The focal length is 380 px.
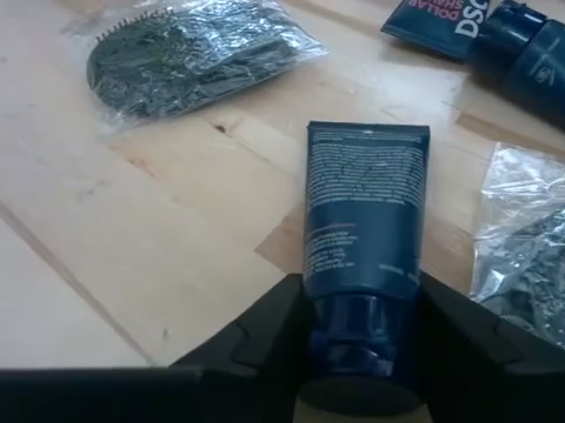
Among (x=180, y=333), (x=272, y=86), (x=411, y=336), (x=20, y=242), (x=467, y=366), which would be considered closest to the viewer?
(x=467, y=366)

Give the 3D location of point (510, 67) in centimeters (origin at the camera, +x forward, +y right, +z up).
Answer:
(14.0, 8.9, 5.7)

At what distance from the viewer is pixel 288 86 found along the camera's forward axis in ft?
0.560

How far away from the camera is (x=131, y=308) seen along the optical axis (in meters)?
0.120

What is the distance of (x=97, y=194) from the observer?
147mm

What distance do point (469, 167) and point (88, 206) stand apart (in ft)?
0.457

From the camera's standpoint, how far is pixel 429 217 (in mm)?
125

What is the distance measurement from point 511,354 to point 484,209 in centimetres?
7.8

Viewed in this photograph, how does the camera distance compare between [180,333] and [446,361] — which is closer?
[446,361]

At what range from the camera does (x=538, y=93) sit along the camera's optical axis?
0.448 ft

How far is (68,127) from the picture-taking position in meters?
0.169

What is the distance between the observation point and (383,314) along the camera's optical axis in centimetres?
8.3

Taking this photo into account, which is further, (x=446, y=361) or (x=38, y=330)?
(x=38, y=330)

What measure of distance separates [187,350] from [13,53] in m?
0.185

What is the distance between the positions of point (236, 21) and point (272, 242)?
119 mm

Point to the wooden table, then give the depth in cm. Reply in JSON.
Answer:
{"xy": [48, 235], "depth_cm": 13.8}

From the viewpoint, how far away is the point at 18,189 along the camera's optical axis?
0.152m

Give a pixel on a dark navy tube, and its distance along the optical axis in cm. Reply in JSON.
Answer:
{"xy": [361, 223], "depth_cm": 9.5}

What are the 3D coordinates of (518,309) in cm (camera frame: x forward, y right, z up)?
(10.0, 6.6, -2.8)
